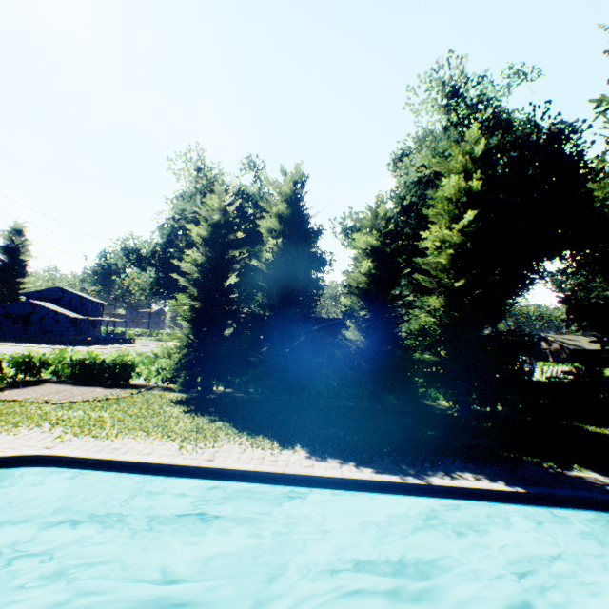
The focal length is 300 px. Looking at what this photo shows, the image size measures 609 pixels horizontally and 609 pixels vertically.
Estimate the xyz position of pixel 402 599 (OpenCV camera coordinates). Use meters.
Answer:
(2.39, 7.25, 7.48)

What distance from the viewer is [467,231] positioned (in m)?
17.8

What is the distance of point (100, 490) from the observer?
347 inches

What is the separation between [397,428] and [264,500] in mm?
7420

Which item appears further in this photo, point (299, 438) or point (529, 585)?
point (299, 438)

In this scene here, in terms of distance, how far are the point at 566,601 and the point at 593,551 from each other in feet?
5.87

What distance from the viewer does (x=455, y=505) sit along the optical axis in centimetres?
853

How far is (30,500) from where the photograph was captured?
877 centimetres

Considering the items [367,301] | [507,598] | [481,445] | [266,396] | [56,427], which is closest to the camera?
[507,598]

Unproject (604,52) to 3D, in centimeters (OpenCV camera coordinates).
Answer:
(1501, -1259, 1523)

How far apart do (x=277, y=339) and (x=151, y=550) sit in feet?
32.8

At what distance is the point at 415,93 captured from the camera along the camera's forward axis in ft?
80.1

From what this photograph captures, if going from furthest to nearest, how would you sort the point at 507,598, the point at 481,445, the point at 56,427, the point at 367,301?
the point at 367,301 → the point at 481,445 → the point at 56,427 → the point at 507,598

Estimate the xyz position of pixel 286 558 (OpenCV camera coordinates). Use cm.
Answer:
(-49, 709, 851)

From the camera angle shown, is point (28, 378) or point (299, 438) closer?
point (299, 438)

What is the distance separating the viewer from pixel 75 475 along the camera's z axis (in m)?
8.87

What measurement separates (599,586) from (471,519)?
336 cm

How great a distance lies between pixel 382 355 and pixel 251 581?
38.8 feet

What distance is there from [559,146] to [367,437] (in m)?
28.9

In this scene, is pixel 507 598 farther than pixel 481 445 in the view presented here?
No

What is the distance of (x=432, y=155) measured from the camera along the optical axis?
2169 centimetres

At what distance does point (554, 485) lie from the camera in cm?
900

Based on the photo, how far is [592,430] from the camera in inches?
610
